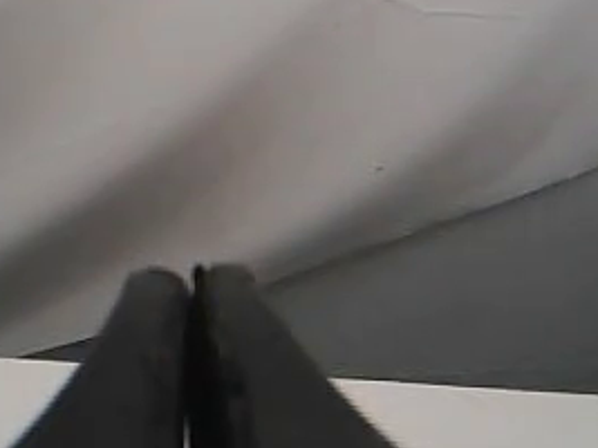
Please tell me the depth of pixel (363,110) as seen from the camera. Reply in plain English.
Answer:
The depth at pixel (363,110) is 101.8 centimeters.
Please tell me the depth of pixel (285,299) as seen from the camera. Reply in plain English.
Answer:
The depth at pixel (285,299) is 108.9 centimeters.
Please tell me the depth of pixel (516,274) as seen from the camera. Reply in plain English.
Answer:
The depth at pixel (516,274) is 111.0 centimeters.
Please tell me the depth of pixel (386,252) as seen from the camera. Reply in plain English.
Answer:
The depth at pixel (386,252) is 108.2 centimeters.
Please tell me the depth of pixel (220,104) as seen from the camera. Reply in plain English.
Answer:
The depth at pixel (220,104) is 99.9 centimeters.
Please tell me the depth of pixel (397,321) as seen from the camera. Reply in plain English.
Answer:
The depth at pixel (397,321) is 111.1 centimeters.
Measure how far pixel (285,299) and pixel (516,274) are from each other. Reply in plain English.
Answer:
Going straight from pixel (285,299) to pixel (516,274) covers 22.4 centimeters.
